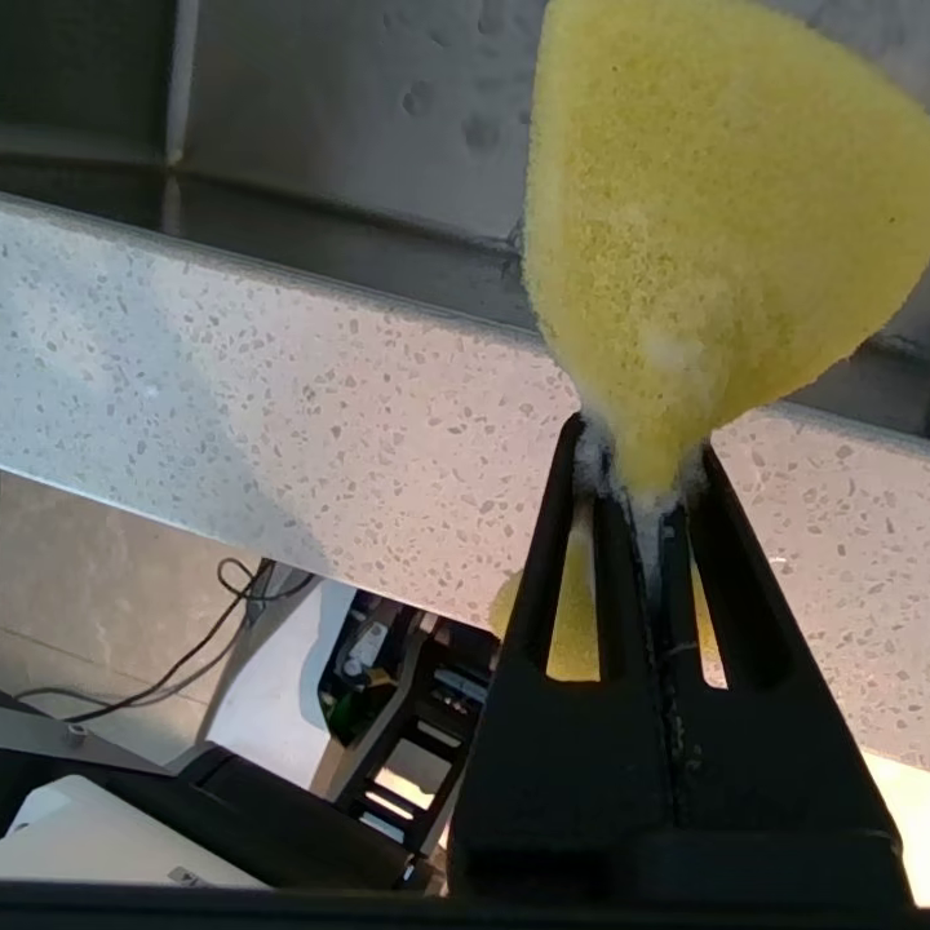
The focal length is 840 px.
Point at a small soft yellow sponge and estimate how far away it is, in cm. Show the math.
Position in the image: (747, 172)
Opposite edges: (535, 306), (855, 57)
Span in pixels = sqrt((855 - 535)**2 + (306 - 57)**2) = 405 px
Real span ~ 4.7 cm
Distance = focal length * real span / span in pixels = 840 * 4.7 / 405 = 9.7 cm
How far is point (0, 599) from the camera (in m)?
1.493
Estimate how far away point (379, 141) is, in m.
0.485
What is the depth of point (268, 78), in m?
0.487
